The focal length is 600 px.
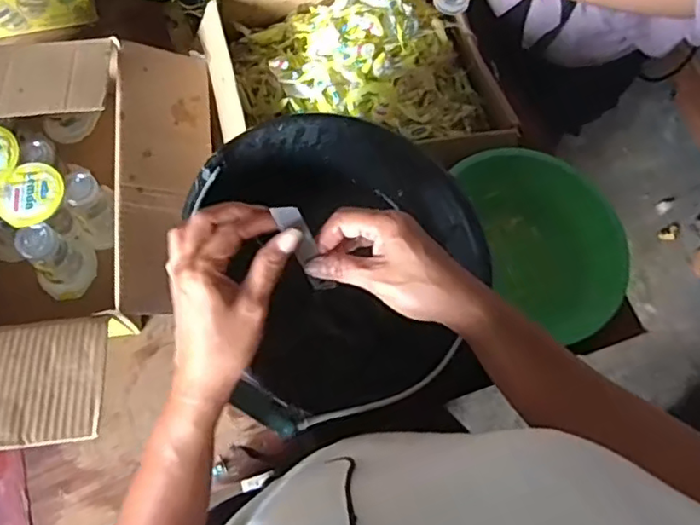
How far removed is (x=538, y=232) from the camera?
79.0 cm

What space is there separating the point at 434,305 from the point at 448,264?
0.031 metres

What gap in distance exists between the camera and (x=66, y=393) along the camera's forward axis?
20.91 inches

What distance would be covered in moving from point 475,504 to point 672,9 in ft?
1.937

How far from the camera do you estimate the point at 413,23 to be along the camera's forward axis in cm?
74.5

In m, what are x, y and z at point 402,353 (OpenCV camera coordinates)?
(0.058, 0.106, 0.768)

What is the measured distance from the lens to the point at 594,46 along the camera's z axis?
2.582 ft

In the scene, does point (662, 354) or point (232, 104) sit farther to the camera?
point (662, 354)

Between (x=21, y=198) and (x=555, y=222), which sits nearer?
(x=21, y=198)

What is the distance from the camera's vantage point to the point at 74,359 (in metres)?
0.548

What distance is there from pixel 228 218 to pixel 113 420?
362 millimetres

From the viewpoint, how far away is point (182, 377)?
1.332 ft

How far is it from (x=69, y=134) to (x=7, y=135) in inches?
5.27

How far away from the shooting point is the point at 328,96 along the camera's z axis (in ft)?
2.373

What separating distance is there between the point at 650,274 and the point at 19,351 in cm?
150.2

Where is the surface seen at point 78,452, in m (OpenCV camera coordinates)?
(-0.305, 0.210, 0.661)

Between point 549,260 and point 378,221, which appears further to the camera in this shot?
point 549,260

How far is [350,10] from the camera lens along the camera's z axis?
0.732 metres

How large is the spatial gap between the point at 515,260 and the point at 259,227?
17.61 inches

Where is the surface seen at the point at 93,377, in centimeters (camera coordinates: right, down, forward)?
(-23.9, 10.6, 54.2)

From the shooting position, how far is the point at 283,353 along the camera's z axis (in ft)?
2.385

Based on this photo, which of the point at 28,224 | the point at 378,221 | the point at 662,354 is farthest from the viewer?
the point at 662,354

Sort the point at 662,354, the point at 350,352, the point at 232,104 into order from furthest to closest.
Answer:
the point at 662,354, the point at 350,352, the point at 232,104
